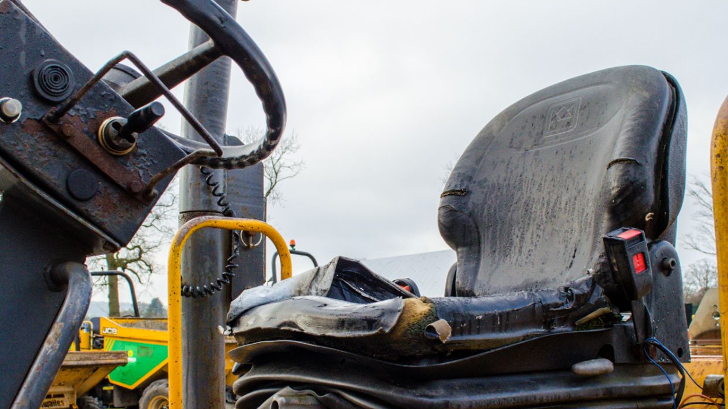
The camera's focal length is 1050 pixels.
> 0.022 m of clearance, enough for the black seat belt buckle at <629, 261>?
No.
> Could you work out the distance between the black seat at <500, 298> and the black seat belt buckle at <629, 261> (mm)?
145 mm.
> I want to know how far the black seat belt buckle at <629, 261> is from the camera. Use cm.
113.6 cm.
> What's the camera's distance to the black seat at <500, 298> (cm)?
114.2 cm.
